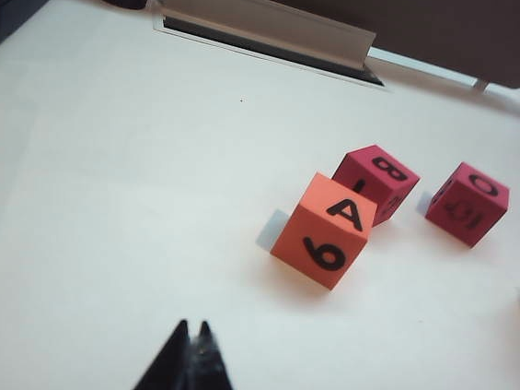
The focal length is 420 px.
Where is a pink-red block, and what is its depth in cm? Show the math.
Position in the image: (367, 171)
Edge pixels: (343, 159), (400, 203)
Size in the image = sqrt((400 - 343)^2 + (203 - 159)^2) = 72 px
Actual size: about 6.3 cm
Distance = focal length * actual size / size in the image = 420 * 6.3 / 72 = 36.8 cm
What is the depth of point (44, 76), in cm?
39.5
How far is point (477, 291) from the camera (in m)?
0.351
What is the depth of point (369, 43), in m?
0.755
